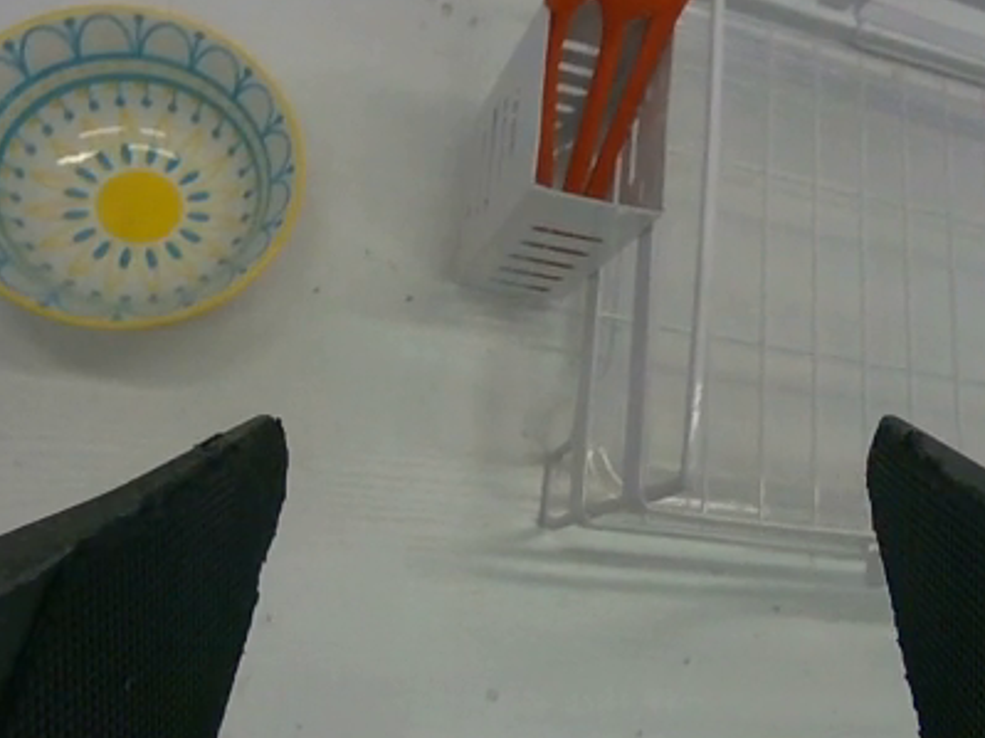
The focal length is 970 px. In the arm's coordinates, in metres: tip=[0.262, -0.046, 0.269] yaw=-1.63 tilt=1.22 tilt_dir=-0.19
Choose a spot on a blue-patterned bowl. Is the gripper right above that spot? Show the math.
Blue-patterned bowl: pixel (112, 156)
Spot straight below the gripper: (359, 603)
Error right in the image ≈ -0.113 m
Error up in the image ≈ 0.163 m
Image right, in the arm's axes = (cos(yaw), sin(yaw)) = (cos(-1.63), sin(-1.63)) = (-0.059, -0.998)
Image up, in the arm's axes = (-sin(yaw), cos(yaw)) = (0.998, -0.059)
Move = error right · image right + error up · image up = -0.113 · (-0.059, -0.998) + 0.163 · (0.998, -0.059) = (0.169, 0.103) m
New position = tip + move = (0.262, -0.046) + (0.169, 0.103) = (0.431, 0.057) m
Length of the move = √(0.169² + 0.103²) = 0.198 m
Lined up (within 0.02 m)? 0.198 ≥ 0.02, so no
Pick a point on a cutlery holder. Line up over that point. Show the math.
Cutlery holder: pixel (534, 240)
Spot straight below the gripper: (359, 603)
Error right in the image ≈ 0.043 m
Error up in the image ≈ 0.128 m
Image right, in the arm's axes = (cos(yaw), sin(yaw)) = (cos(-1.63), sin(-1.63)) = (-0.059, -0.998)
Image up, in the arm's axes = (-sin(yaw), cos(yaw)) = (0.998, -0.059)
Move = error right · image right + error up · image up = 0.043 · (-0.059, -0.998) + 0.128 · (0.998, -0.059) = (0.125, -0.050) m
New position = tip + move = (0.262, -0.046) + (0.125, -0.050) = (0.387, -0.096) m
Length of the move = √(0.125² + (-0.050)²) = 0.135 m
Lined up already (within 0.02 m)? 0.135 ≥ 0.02, so no
